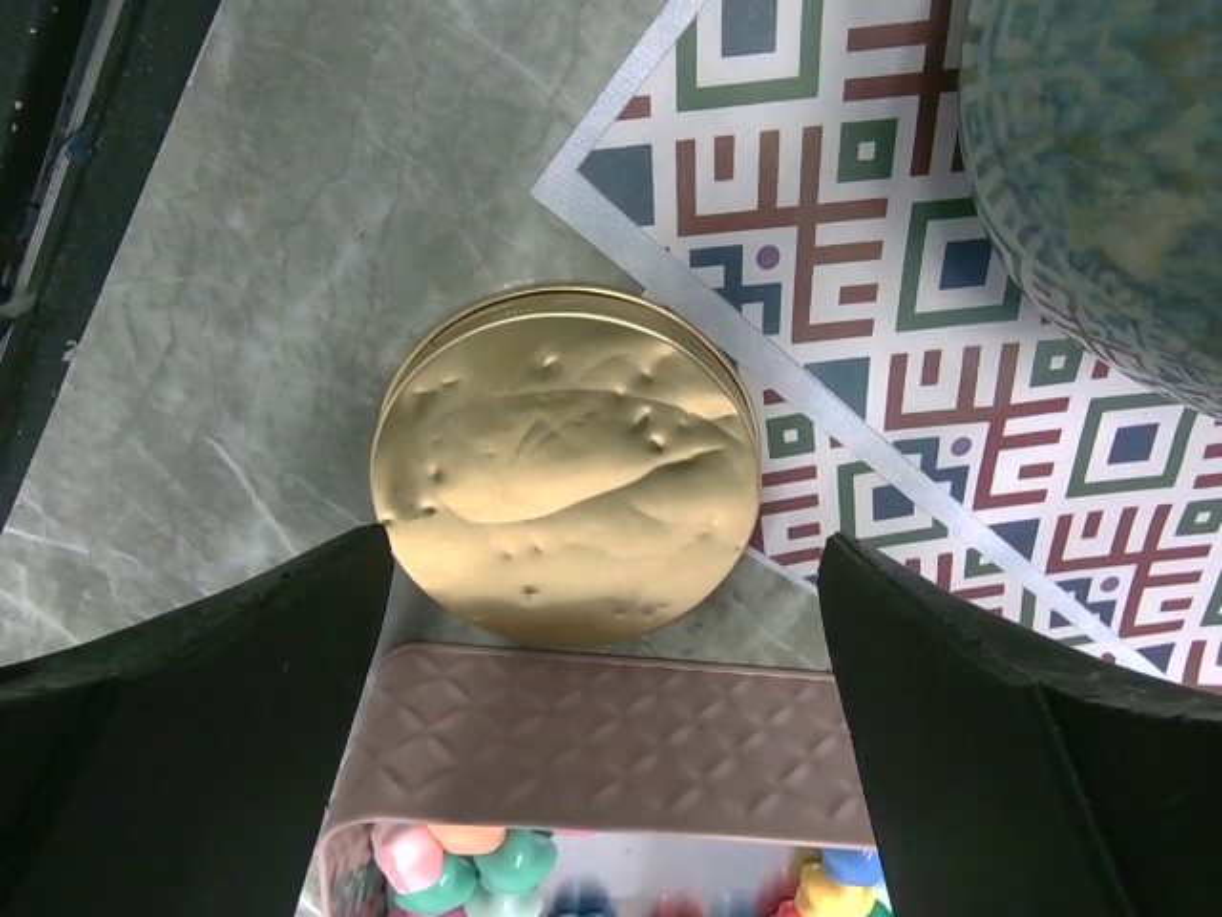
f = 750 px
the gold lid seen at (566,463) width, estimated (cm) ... 8.1
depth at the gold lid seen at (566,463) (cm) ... 15.6
